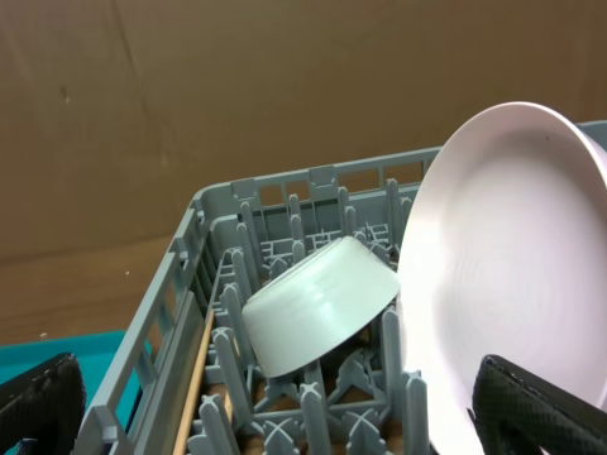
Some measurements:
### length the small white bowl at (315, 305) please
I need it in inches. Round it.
Looks like 4 in.

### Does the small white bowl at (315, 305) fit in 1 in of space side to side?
nope

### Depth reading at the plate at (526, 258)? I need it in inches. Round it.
Its depth is about 8 in.

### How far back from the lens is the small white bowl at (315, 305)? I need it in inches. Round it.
Depth: 9 in.

